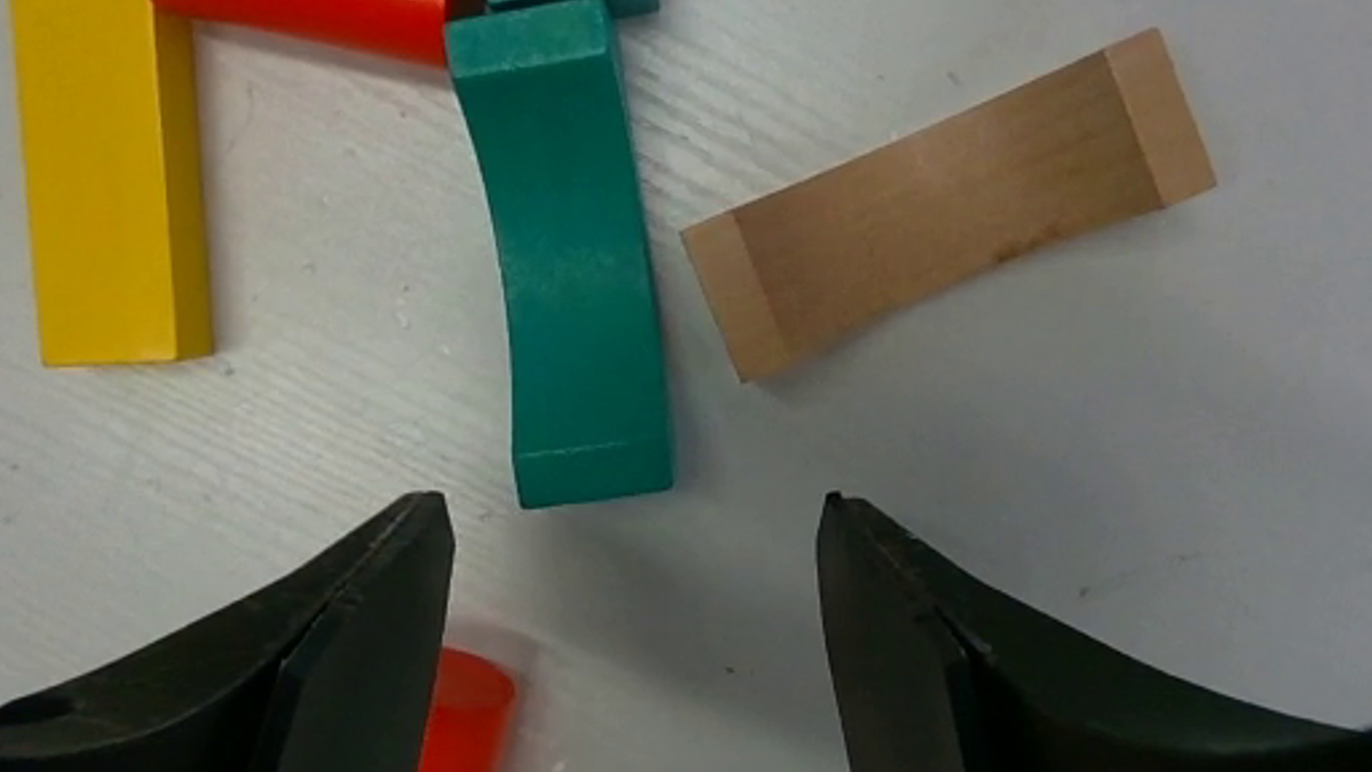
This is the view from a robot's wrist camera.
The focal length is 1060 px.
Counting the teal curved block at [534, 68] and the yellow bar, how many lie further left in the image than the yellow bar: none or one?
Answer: None
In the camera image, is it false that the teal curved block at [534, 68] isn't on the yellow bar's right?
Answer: Yes
